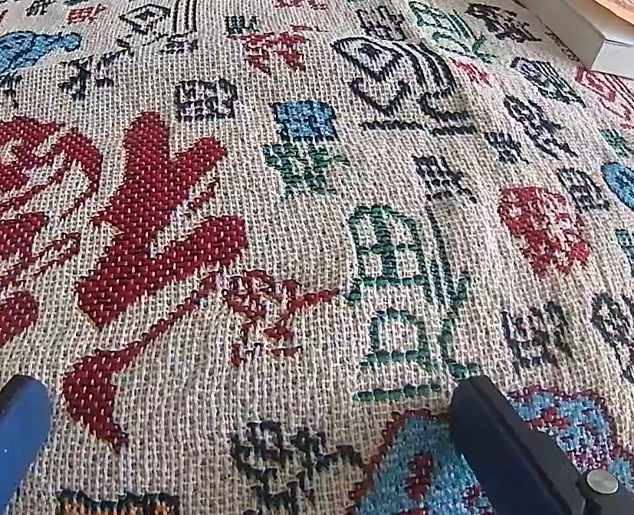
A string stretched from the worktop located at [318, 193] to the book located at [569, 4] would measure 22.4 centimetres.
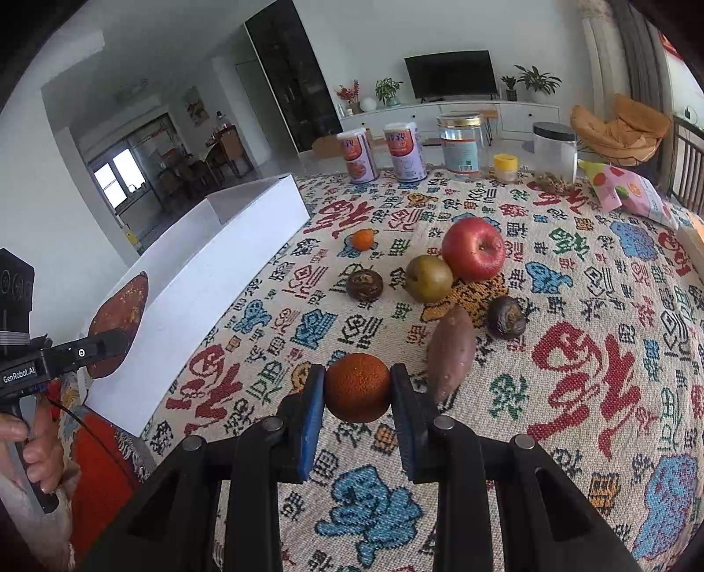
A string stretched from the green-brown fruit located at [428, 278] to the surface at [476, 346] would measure 7.7 centimetres.
